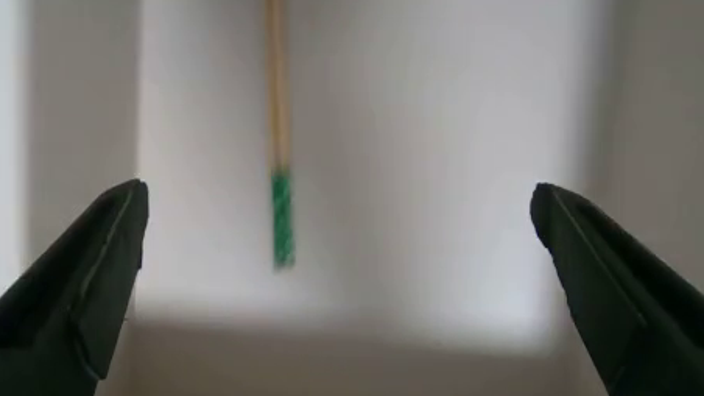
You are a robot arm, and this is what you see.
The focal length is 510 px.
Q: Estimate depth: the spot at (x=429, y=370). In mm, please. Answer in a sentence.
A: The distance from the camera to the spot at (x=429, y=370) is 392 mm.
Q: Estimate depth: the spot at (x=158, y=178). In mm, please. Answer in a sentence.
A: The distance from the camera to the spot at (x=158, y=178) is 373 mm.
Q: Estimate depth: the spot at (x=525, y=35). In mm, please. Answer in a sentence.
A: The distance from the camera to the spot at (x=525, y=35) is 377 mm.
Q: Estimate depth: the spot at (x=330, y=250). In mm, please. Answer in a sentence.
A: The distance from the camera to the spot at (x=330, y=250) is 386 mm.
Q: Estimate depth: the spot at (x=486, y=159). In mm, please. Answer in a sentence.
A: The distance from the camera to the spot at (x=486, y=159) is 387 mm.
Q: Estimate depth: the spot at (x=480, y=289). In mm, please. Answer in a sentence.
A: The distance from the camera to the spot at (x=480, y=289) is 388 mm.
